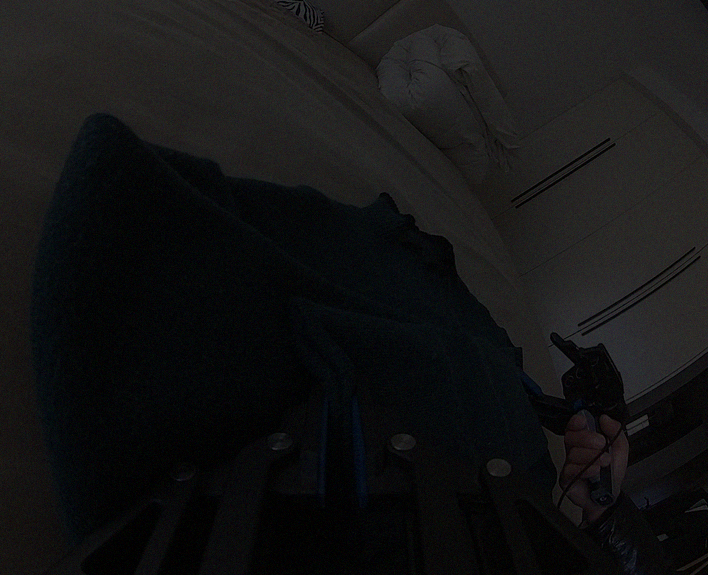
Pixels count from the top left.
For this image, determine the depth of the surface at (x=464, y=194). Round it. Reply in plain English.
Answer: Judging by eye, the surface at (x=464, y=194) is 0.95 meters from the camera.
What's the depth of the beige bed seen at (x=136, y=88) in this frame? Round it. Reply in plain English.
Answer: In camera coordinates, the beige bed seen at (x=136, y=88) has a depth of 0.10 meters.
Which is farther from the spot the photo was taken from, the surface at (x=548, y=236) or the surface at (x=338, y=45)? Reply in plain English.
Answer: Depth comparison of the surface at (x=548, y=236) and the surface at (x=338, y=45): the farther is the surface at (x=548, y=236).
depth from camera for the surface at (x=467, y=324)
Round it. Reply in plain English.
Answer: The surface at (x=467, y=324) sits 0.28 meters from the camera.
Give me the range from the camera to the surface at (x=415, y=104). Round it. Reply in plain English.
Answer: In camera coordinates, the surface at (x=415, y=104) has a depth of 0.99 meters.
